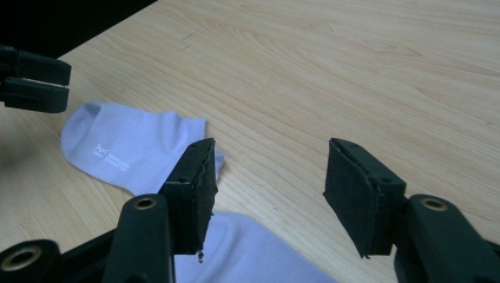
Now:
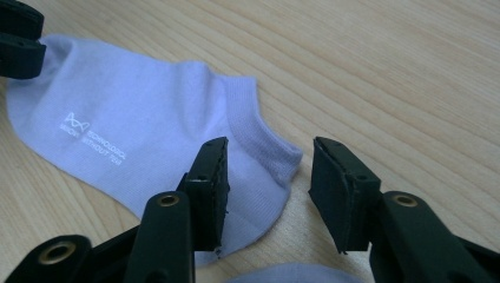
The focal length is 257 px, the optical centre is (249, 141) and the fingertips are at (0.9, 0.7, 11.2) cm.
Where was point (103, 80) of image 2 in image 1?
[118, 125]
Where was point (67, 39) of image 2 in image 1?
[97, 103]
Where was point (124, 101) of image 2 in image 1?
[130, 137]
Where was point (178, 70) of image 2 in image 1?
[161, 116]
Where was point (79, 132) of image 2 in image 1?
[103, 155]
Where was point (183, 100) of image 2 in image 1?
[163, 133]
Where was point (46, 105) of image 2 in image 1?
[85, 140]
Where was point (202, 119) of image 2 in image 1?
[173, 143]
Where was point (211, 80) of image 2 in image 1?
[180, 121]
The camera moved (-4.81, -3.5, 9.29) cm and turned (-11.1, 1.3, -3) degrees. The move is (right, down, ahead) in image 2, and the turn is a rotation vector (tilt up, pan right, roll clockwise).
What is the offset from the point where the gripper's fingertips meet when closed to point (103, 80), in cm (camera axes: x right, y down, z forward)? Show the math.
Same point in image 1: (118, 125)
Lens distortion: small
Corrected for the turn = (118, 125) rotated by (11.1, -1.3, 3) degrees = (108, 66)
Shift in y = 66 − 80 = -14 px
Pixels from centre = 66 − 141 = -75 px
Depth = (focal length × move down − pixels from centre × move ahead) ÷ shift = (257 × (-3.5) − (-75) × 9.29) ÷ (-14) = (-899.5 − (-696.75)) ÷ (-14) = -202.75 ÷ (-14) = 14.5 cm
Right of the camera = (x − centre x) × depth ÷ focal length = (103 − 249) × 14.5 ÷ 257 = -8.2 cm
Down from the camera = (y − centre y) × depth ÷ focal length = (80 − 141) × 14.5 ÷ 257 = -3.4 cm
From the fingertips = (right, down, depth) − fingertips = (-8.2, -3.4, 14.5) − (0.9, 0.7, 11.2) = (-9.1, -4.1, 3.3) cm
Between the fingers? no
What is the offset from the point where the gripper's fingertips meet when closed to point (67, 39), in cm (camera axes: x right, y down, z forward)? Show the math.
Same point in image 1: (97, 103)
Lens distortion: small
Corrected for the turn = (97, 103) rotated by (11.1, -1.3, 3) degrees = (84, 40)
Shift in x = 84 − 67 = 17 px
Pixels from centre = 84 − 249 = -165 px
Depth = (focal length × move right − pixels from centre × move ahead) ÷ shift = (257 × (-4.81) − (-165) × 9.29) ÷ 17 = (-1236.17 − (-1532.85)) ÷ 17 = 296.68 ÷ 17 = 17.5 cm
Right of the camera = (x − centre x) × depth ÷ focal length = (67 − 249) × 17.5 ÷ 257 = -12.4 cm
Down from the camera = (y − centre y) × depth ÷ focal length = (39 − 141) × 17.5 ÷ 257 = -6.9 cm
From the fingertips = (right, down, depth) − fingertips = (-12.4, -6.9, 17.5) − (0.9, 0.7, 11.2) = (-13.3, -7.6, 6.3) cm
Between the fingers? no
